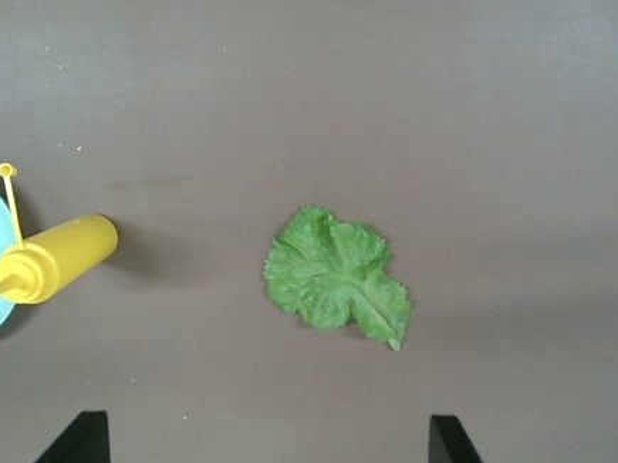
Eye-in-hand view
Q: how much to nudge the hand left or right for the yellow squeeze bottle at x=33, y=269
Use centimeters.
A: left 18.7 centimeters
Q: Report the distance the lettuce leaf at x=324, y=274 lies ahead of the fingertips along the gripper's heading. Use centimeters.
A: 37.3 centimeters
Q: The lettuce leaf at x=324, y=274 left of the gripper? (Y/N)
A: N
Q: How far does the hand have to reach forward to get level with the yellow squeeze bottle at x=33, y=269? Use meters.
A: 0.234 meters
